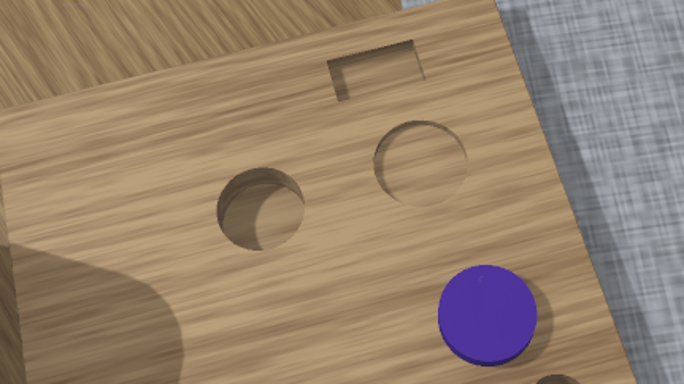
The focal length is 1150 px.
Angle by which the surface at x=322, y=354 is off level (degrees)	0
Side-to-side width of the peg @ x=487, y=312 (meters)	0.03
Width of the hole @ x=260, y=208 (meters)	0.03
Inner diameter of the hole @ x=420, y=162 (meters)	0.03
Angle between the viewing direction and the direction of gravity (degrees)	22
